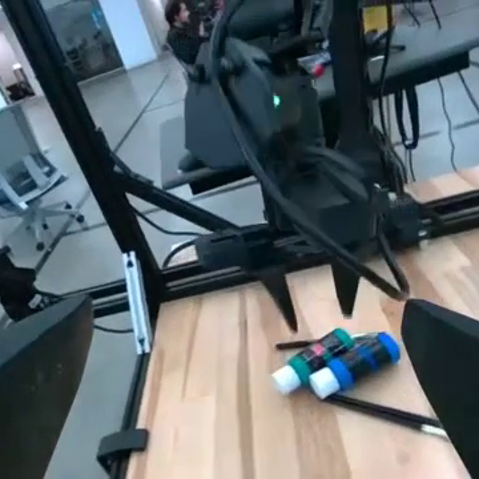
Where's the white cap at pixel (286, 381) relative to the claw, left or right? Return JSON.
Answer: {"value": "right"}
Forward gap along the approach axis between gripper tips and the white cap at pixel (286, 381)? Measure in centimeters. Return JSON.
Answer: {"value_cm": 29.5}
